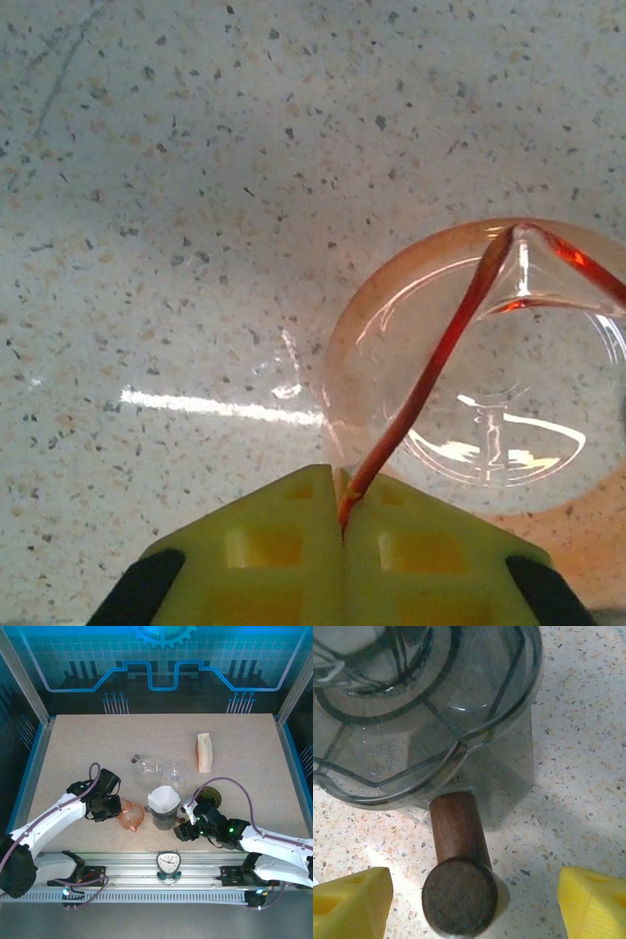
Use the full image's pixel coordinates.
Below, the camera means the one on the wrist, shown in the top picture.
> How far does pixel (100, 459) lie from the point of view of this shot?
approximately 17.0 centimetres
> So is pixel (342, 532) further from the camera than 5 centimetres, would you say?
yes
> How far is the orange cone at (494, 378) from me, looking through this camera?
approximately 18.7 centimetres
